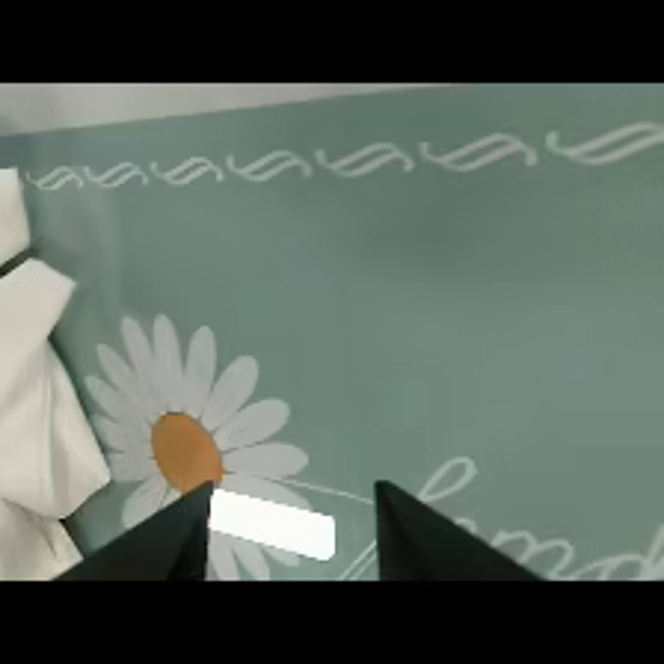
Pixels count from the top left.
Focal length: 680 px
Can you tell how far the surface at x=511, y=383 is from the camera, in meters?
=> ~0.205 m
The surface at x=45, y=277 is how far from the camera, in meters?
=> ~0.304 m
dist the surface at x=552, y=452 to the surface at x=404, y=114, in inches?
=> ~4.3 in
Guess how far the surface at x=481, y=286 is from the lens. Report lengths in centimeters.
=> ~20.0 cm
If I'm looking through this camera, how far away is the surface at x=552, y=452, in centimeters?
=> ~20.5 cm
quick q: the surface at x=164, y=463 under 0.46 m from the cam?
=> Yep
